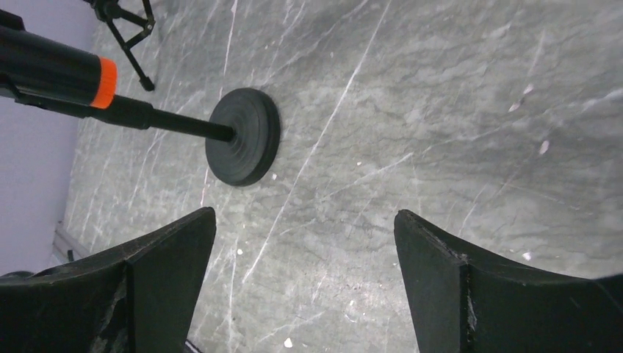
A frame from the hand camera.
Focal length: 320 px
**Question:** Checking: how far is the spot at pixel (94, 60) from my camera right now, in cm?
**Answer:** 19.6cm.

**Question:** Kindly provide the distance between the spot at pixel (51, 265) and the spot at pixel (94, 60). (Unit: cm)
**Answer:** 75.5cm.

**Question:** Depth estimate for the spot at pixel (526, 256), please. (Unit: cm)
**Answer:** 19.5cm.

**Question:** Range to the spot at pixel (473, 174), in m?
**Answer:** 0.217m.

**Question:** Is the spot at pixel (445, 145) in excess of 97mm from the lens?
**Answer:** Yep.

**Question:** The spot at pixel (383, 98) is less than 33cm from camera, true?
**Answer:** Yep.

